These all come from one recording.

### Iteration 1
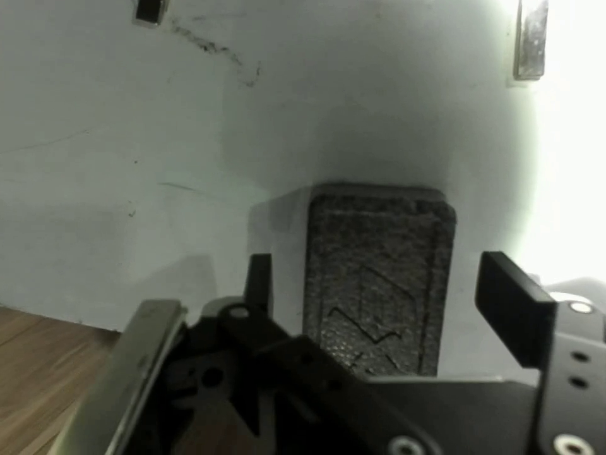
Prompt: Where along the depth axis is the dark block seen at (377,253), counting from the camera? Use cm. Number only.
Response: 16.0

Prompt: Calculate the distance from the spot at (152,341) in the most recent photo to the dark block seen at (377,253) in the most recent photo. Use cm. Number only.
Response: 8.4

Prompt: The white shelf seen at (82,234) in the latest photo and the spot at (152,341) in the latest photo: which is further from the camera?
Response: white shelf seen at (82,234) in the latest photo


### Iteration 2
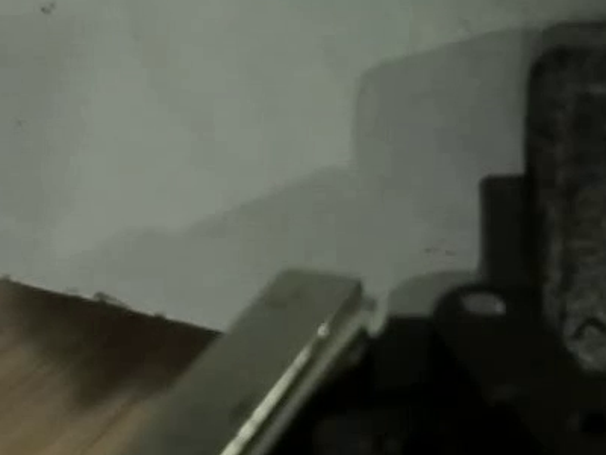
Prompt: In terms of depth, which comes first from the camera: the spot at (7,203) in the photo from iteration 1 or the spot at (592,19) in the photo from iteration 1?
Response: spot at (592,19) in the photo from iteration 1

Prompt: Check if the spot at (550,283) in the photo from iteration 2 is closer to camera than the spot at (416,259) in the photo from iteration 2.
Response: Yes.

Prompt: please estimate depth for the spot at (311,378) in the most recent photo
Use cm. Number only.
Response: 11.0

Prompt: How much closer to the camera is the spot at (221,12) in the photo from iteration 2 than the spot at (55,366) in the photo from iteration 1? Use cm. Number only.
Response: 43.6

